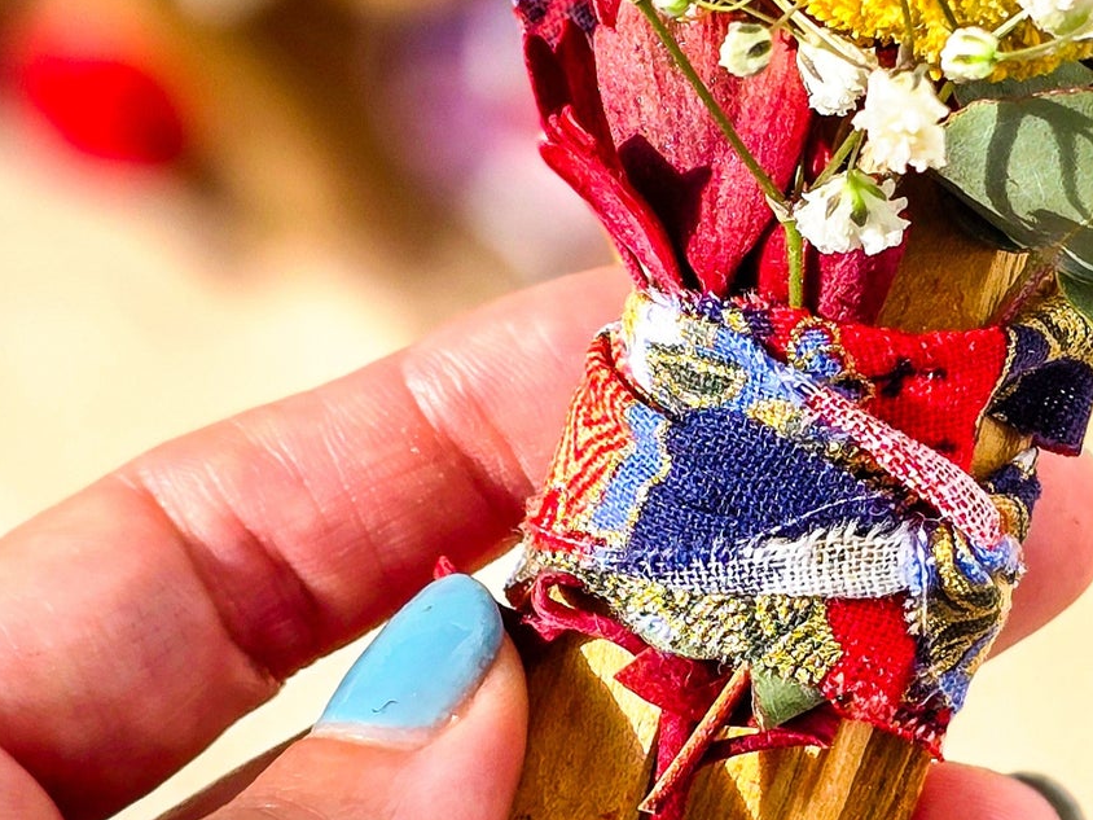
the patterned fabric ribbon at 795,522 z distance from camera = 17.9 cm.
